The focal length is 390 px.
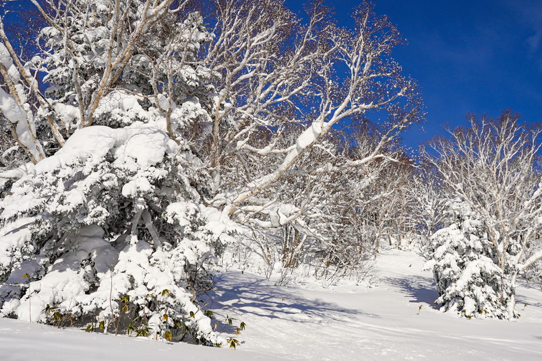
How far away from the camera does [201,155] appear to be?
31.2 ft

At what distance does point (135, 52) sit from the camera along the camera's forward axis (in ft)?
28.2

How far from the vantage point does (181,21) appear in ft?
30.0

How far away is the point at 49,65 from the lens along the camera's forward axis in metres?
8.75

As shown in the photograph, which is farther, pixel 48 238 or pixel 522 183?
pixel 522 183

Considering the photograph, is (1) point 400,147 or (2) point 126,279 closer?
(2) point 126,279

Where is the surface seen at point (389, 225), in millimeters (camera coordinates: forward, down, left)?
(27573, 3313, -8848)

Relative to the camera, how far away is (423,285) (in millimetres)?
18412

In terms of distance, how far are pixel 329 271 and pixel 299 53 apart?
473 inches

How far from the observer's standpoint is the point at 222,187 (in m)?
11.8

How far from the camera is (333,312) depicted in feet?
32.9

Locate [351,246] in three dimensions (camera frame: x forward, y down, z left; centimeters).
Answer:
(1772, 309, -382)

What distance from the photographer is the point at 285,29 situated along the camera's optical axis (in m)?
9.54

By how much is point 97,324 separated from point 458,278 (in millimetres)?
11038

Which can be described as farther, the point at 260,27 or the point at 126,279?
the point at 260,27

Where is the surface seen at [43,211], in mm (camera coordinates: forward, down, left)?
(5912, 443, 3058)

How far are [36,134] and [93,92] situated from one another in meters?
1.30

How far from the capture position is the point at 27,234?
5.79m

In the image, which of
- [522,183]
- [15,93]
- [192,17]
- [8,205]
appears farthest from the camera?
[522,183]

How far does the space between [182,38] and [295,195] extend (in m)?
8.08

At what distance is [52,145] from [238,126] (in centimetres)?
381

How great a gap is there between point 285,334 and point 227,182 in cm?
692

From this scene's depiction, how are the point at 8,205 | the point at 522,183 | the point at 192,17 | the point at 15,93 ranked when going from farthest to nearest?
the point at 522,183, the point at 192,17, the point at 15,93, the point at 8,205
